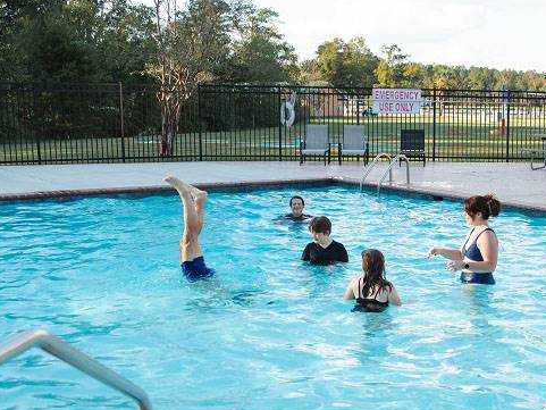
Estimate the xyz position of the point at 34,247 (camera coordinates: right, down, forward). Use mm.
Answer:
(-2936, 544, 10307)

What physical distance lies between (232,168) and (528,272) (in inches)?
399

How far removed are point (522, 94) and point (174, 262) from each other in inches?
484

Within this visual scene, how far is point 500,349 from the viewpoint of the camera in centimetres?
605

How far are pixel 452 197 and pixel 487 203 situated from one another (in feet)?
20.5

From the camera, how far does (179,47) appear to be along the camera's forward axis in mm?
26173

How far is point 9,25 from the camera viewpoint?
35.9m

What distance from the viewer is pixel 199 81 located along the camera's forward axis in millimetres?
27937

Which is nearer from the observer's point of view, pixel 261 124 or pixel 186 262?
pixel 186 262

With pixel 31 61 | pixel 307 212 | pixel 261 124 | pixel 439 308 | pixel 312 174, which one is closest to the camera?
pixel 439 308

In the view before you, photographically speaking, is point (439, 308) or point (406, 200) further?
point (406, 200)

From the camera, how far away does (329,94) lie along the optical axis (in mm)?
19686

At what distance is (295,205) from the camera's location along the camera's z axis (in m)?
10.5

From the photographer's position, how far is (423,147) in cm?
1934

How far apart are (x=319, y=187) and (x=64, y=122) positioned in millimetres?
16383

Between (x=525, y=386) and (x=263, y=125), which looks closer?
(x=525, y=386)

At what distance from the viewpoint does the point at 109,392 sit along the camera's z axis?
555 cm

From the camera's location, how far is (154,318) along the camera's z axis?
7175 mm

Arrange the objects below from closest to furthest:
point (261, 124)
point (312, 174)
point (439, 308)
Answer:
1. point (439, 308)
2. point (312, 174)
3. point (261, 124)

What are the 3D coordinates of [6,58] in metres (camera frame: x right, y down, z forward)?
(-9.67, -5.32, 31.07)

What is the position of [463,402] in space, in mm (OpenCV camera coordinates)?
(1276, 1328, 5096)

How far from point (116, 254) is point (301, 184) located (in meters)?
6.06

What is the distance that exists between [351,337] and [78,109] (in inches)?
1006
